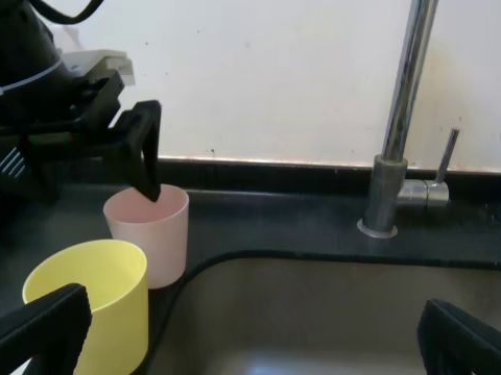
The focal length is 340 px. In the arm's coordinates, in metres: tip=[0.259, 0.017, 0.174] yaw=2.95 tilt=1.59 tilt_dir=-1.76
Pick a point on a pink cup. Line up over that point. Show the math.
Pink cup: at (164, 225)
Spot straight below the gripper: below the image
Gap right in the image: about -0.084 m
Gap up in the image: about 0.180 m
Image right, in the arm's axes = (cos(yaw), sin(yaw)) = (cos(2.95), sin(2.95)) = (-0.982, 0.190)
Image up, in the arm's axes = (-sin(yaw), cos(yaw)) = (-0.190, -0.982)
Move = gap right * image right + gap up * image up = -0.084 * (-0.982, 0.190) + 0.180 * (-0.190, -0.982) = (0.048, -0.193) m
Goal = tip + move = (0.259, 0.017) + (0.048, -0.193) = (0.307, -0.176) m
Length of the move = sqrt(0.048^2 + (-0.193)^2) = 0.199 m
Lined up already (within 0.02 m)? 0.199 >= 0.02, so no
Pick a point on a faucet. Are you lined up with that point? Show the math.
Faucet: at (394, 191)
Spot straight below the gripper: below the image
Gap right in the image: about 0.154 m
Gap up in the image: about 0.282 m
Image right, in the arm's axes = (cos(yaw), sin(yaw)) = (cos(2.95), sin(2.95)) = (-0.982, 0.190)
Image up, in the arm's axes = (-sin(yaw), cos(yaw)) = (-0.190, -0.982)
Move = gap right * image right + gap up * image up = 0.154 * (-0.982, 0.190) + 0.282 * (-0.190, -0.982) = (-0.205, -0.248) m
Goal = tip + move = (0.259, 0.017) + (-0.205, -0.248) = (0.054, -0.231) m
Length of the move = sqrt((-0.205)^2 + (-0.248)^2) = 0.322 m
Lined up (within 0.02 m)? 0.322 >= 0.02, so no
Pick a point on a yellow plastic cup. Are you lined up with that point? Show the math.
Yellow plastic cup: at (103, 264)
Spot straight below the gripper: below the image
Gap right in the image: about -0.123 m
Gap up in the image: about 0.139 m
Image right, in the arm's axes = (cos(yaw), sin(yaw)) = (cos(2.95), sin(2.95)) = (-0.982, 0.190)
Image up, in the arm's axes = (-sin(yaw), cos(yaw)) = (-0.190, -0.982)
Move = gap right * image right + gap up * image up = -0.123 * (-0.982, 0.190) + 0.139 * (-0.190, -0.982) = (0.094, -0.160) m
Goal = tip + move = (0.259, 0.017) + (0.094, -0.160) = (0.353, -0.143) m
Length of the move = sqrt(0.094^2 + (-0.160)^2) = 0.186 m
Lined up (within 0.02 m)? 0.186 >= 0.02, so no
